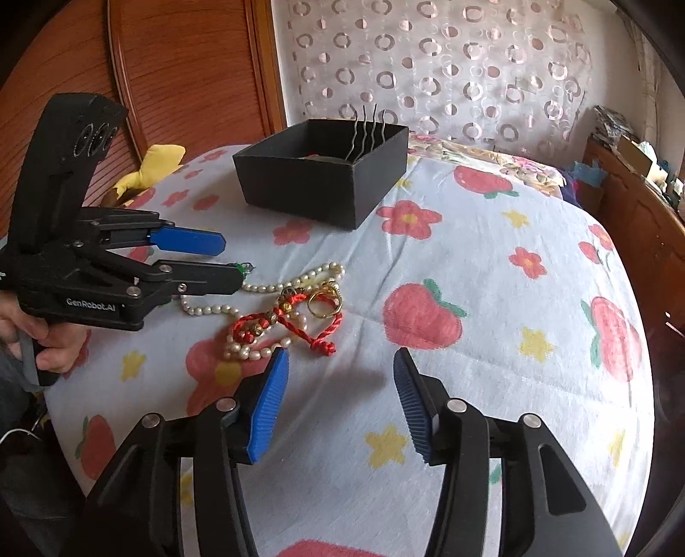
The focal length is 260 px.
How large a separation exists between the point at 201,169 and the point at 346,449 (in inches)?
16.99

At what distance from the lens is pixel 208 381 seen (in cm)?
13.0

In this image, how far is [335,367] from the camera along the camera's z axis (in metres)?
0.133

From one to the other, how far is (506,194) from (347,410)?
274 mm

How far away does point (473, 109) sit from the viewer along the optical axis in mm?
1374

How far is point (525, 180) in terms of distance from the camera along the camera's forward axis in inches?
32.17

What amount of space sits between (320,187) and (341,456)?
0.175 metres

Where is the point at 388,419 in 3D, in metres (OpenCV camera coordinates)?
(0.022, 0.061, 0.113)

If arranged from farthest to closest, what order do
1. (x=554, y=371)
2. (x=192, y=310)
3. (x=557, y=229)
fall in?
(x=557, y=229)
(x=192, y=310)
(x=554, y=371)

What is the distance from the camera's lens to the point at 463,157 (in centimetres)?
95.6

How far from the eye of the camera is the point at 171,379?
0.130 meters

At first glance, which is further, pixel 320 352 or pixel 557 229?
pixel 557 229

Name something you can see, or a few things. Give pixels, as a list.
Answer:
- red knotted cord (296, 325)

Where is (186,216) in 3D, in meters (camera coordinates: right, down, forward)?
(-0.174, -0.082, 0.253)

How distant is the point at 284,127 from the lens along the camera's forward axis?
201.0 cm

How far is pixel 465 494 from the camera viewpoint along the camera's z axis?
41mm

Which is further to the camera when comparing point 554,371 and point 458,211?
point 458,211

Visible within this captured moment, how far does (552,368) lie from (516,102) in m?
2.018
